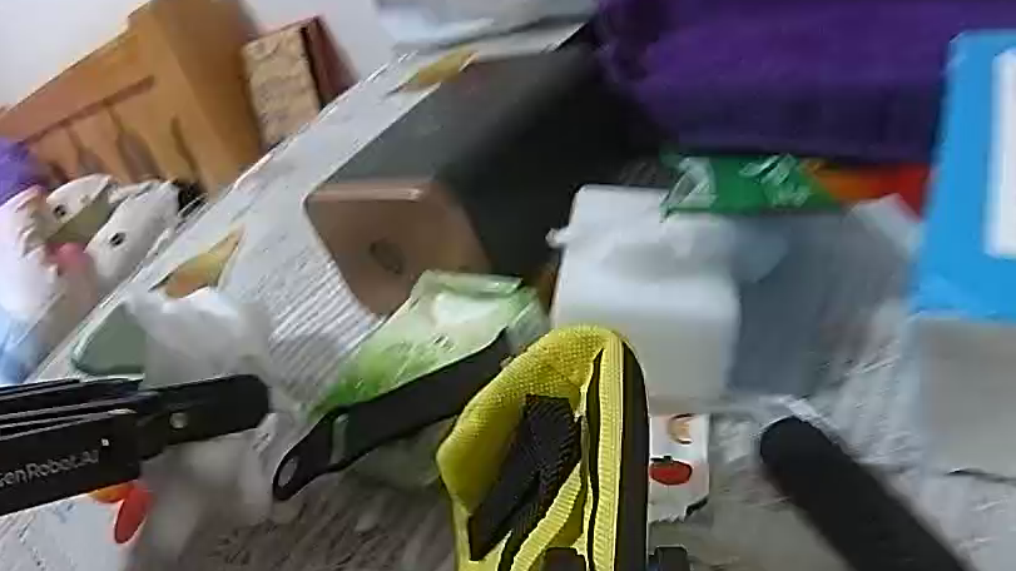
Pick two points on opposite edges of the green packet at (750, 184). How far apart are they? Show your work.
Actual size ≈ 4.8 cm
Endpoints: (673, 185), (819, 184)
Apparent size = √((819 - 673)² + (185 - 184)²) = 146 px
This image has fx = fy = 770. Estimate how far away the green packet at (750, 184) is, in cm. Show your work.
Depth = focal length × actual size / apparent size = 770 × 4.8 / 146 = 25.3 cm
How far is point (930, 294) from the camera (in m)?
0.159
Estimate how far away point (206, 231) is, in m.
0.468
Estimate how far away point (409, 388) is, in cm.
22.9
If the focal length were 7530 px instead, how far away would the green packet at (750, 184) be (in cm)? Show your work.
Depth = focal length × actual size / apparent size = 7530 × 4.8 / 146 = 247.6 cm
